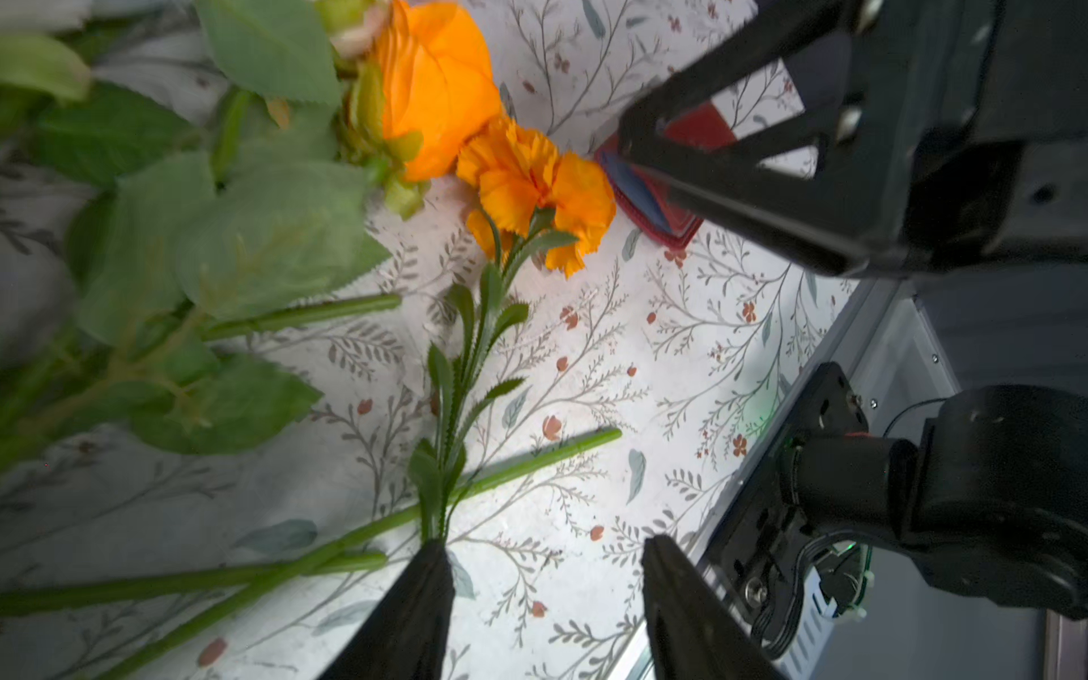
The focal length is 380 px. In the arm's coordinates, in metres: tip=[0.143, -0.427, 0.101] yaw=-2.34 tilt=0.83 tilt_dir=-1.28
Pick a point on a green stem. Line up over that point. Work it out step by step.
Green stem: pixel (330, 551)
Spot straight below the gripper: (457, 505)
Offset right in the picture ≈ -0.046 m
Offset up in the picture ≈ -0.011 m
Picture right, in the arm's axes = (cos(yaw), sin(yaw)) = (cos(-2.34), sin(-2.34)) = (-0.696, -0.718)
Picture up, in the arm's axes = (-sin(yaw), cos(yaw)) = (0.718, -0.696)
Move = offset right * picture right + offset up * picture up = -0.046 * (-0.696, -0.718) + (-0.011) * (0.718, -0.696) = (0.024, 0.041) m
Goal = tip + move = (0.143, -0.427) + (0.024, 0.041) = (0.167, -0.386) m
Length of the move = sqrt(0.024^2 + 0.041^2) = 0.048 m
Lined up to begin with (within 0.02 m)? 0.048 >= 0.02, so no
